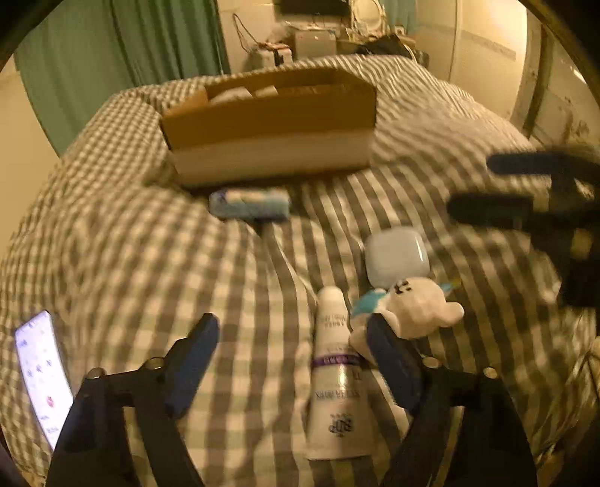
What is the depth value of the surface at (327, 133)? Roughly is fine. Reply in plain English. Answer: In camera coordinates, the surface at (327, 133) has a depth of 20 centimetres.
Estimate the distance between the camera and the surface at (280, 174). Roughly is fine. Reply in plain English. Answer: The distance from the camera to the surface at (280, 174) is 24 centimetres.
Next, the distance between the surface at (280, 174) and the surface at (332, 430). Roughly is fine. Reply in plain English. Answer: The surface at (280, 174) and the surface at (332, 430) sit about 23 centimetres from each other.
am i right that the surface at (336, 329) is further from camera than the surface at (352, 164)
True or false? Answer: False.
Measured from the camera, is the surface at (398, 248) farther than the surface at (289, 351)? True or false? Answer: True.
